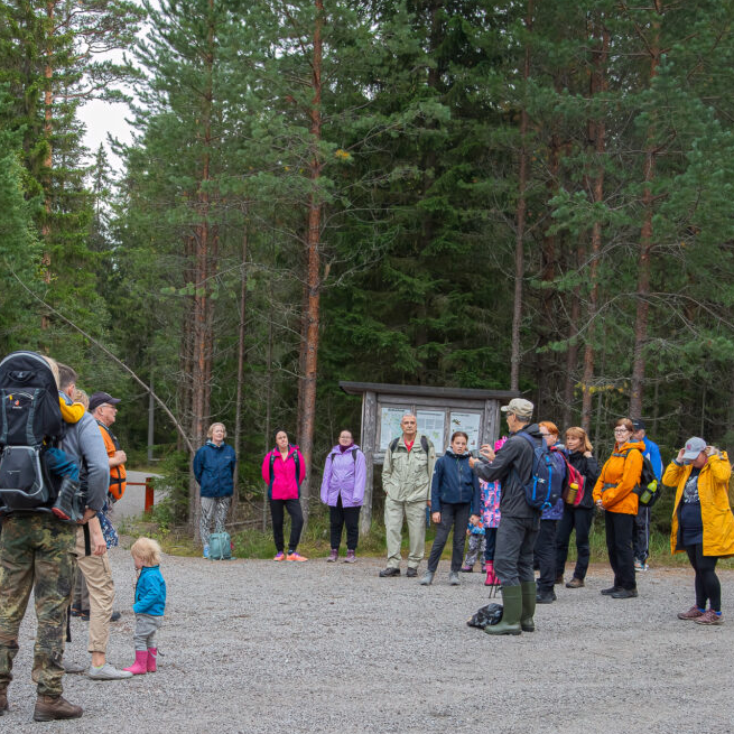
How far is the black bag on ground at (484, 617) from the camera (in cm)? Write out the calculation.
Edges: (466, 623), (503, 607)
Real size ≈ 35.6 cm
Size in pixels = √((503 - 466)² + (623 - 607)²) = 40 px
Focal length ≈ 900 px
Depth = focal length · real size / size in pixels = 900 · 35.6 / 40 = 801.0 cm
